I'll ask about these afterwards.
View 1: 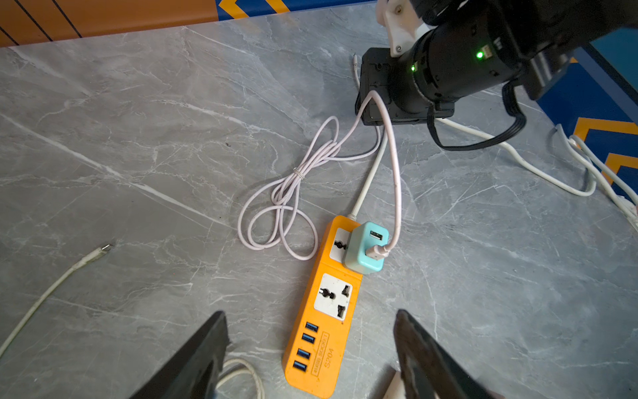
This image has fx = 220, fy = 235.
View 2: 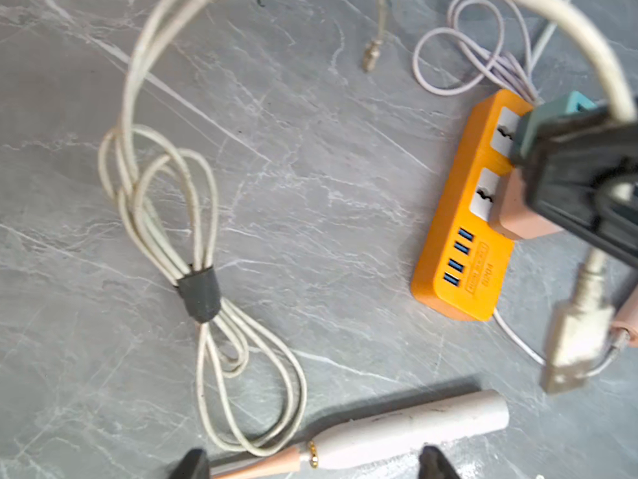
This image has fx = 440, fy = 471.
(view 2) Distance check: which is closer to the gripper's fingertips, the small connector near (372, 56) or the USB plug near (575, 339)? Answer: USB plug
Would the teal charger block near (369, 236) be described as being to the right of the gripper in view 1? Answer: Yes
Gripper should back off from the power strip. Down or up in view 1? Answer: up
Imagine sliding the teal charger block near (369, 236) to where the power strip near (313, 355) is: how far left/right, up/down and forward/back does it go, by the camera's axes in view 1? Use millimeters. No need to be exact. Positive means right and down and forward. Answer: [-52, +103, -2]
